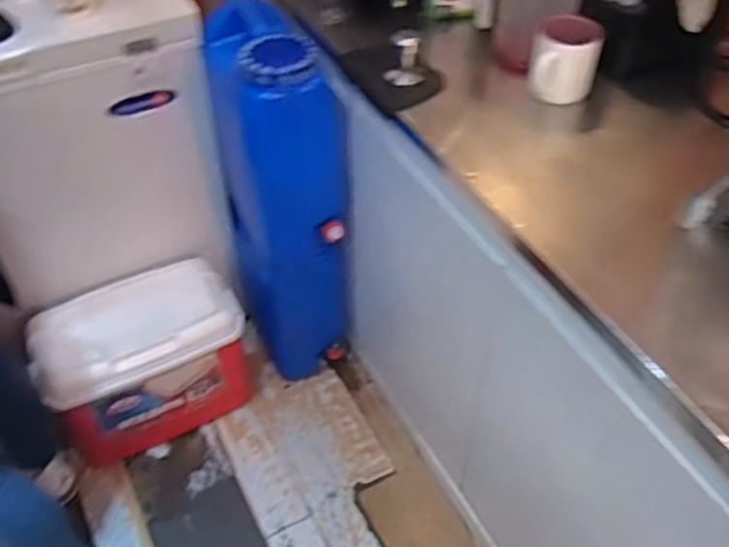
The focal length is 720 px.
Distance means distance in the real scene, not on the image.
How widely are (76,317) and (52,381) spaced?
13.3 cm

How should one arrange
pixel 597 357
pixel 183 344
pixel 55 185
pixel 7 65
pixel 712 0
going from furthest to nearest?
1. pixel 183 344
2. pixel 55 185
3. pixel 7 65
4. pixel 712 0
5. pixel 597 357

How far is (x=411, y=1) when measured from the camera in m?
1.32

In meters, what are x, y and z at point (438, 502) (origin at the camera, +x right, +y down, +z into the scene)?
(0.152, 0.470, 1.475)

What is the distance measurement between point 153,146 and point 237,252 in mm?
305

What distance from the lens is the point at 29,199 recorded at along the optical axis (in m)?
1.24

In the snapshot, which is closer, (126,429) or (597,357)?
(597,357)

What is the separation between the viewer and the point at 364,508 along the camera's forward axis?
1.49 metres

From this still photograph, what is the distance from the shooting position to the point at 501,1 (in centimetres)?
110.4

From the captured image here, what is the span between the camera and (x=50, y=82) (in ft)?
3.75

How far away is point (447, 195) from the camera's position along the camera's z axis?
40.02 inches

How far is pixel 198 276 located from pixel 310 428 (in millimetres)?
429

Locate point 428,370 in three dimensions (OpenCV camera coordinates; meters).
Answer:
(0.141, 0.213, 1.574)

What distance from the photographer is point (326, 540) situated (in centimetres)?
143.9

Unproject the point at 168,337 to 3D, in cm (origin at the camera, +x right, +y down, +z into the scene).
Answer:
(-37.6, 12.3, 137.6)

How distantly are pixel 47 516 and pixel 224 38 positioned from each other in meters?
0.86

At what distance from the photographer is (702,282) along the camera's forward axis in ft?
3.04

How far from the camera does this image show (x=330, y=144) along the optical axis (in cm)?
128.5

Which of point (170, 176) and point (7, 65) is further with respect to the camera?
point (170, 176)

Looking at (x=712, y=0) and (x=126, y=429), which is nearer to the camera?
(x=712, y=0)

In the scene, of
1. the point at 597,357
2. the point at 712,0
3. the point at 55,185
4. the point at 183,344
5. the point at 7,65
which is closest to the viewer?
the point at 597,357

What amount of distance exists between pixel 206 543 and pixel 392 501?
0.38m

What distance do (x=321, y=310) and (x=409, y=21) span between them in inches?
25.07
